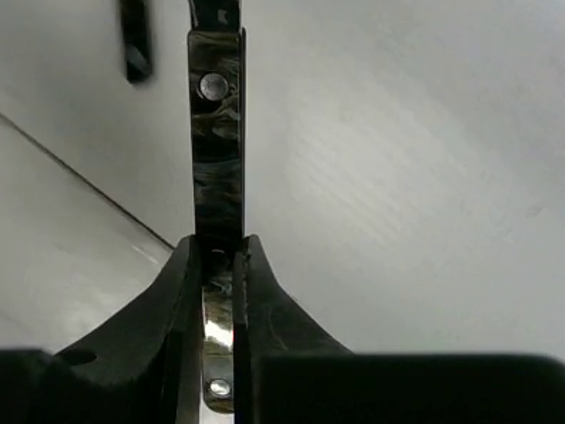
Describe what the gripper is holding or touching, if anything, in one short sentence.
The gripper is holding a long, narrow, dark glossy object with round metal rivets.
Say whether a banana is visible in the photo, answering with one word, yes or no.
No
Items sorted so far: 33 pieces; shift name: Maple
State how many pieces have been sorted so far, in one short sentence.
33 pieces have been sorted so far.
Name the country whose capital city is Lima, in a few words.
Peru
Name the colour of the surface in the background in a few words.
Light grey or off-white
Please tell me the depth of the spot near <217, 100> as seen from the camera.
The spot near <217, 100> appears at a camera distance of 12.2 cm.
